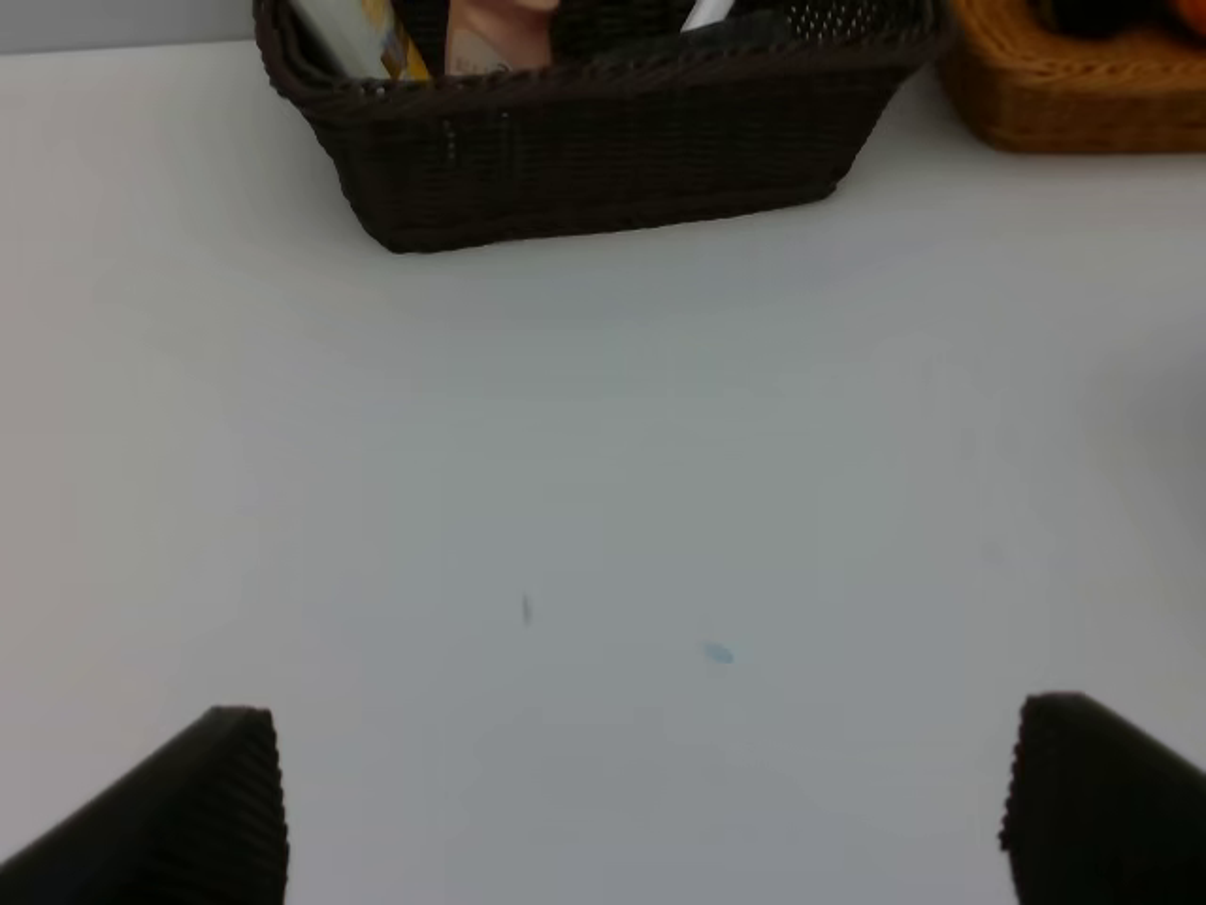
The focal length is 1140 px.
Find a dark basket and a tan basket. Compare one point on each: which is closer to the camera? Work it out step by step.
Dark basket: at (603, 161), depth ≈ 40.2 cm
Tan basket: at (1075, 112), depth ≈ 45.8 cm
Depths: 40.2 < 45.8
Closer to the camera: dark basket
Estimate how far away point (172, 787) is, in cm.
8.6
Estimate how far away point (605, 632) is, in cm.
33.1
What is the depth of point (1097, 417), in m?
0.40
